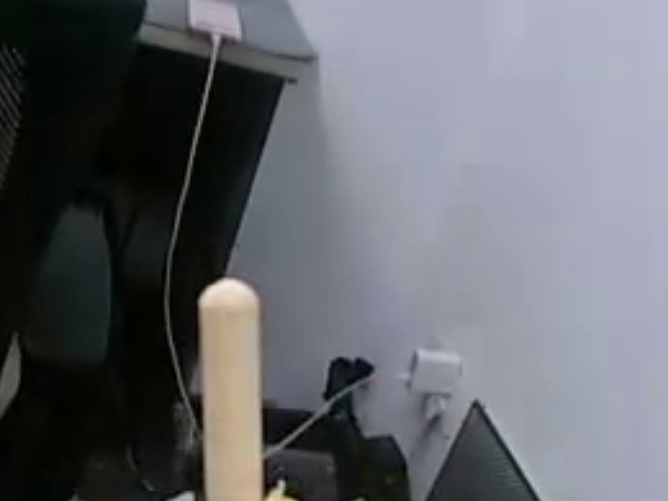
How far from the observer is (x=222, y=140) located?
1.743m

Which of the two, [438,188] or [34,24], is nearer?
[34,24]

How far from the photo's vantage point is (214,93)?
5.623ft

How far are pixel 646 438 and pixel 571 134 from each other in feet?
1.270

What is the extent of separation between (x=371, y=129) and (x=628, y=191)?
1.801 feet

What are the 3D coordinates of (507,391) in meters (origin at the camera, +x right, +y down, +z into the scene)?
(0.220, 0.179, 1.481)

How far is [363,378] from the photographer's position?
1.886 meters

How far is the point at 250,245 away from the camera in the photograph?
186.9 centimetres

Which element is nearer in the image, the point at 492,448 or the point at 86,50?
the point at 86,50

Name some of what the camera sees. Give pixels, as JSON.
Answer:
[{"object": "single wooden chopstick", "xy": [229, 355]}]

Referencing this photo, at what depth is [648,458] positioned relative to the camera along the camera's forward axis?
1189 millimetres

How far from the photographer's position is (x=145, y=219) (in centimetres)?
180.3

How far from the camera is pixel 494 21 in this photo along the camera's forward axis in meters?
1.631

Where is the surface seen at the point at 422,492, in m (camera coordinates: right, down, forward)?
(0.129, 0.351, 1.686)

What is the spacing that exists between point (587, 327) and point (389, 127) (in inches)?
20.84

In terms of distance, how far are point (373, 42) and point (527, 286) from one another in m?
0.463

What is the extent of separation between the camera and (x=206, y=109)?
68.00 inches

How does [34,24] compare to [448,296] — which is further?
[448,296]
